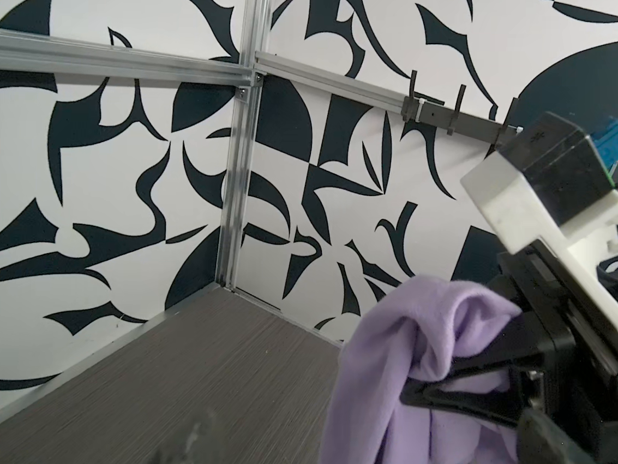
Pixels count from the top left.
[request] What's the distance from my viewpoint to the surface at (132, 265)? Roughly is fine. Write numbers in words.
[reply] Twenty-six inches.
[request] Quick one: depth of the surface at (364, 218)? Roughly is fine. Write numbers in words.
[reply] Twenty-seven inches.
[request] Find out if the surface at (326, 297) is farther than 50 inches from the camera
[reply] No.
[request] the depth at the surface at (171, 352)? Roughly is fine. Write numbers in words.
[reply] Twenty-five inches.
[request] is the surface at (383, 150) behind the surface at (3, 449) depth-wise
[reply] Yes.
[request] what depth is the surface at (78, 28) at
Roughly is fine. Write numbers in words.
[reply] Eighteen inches.
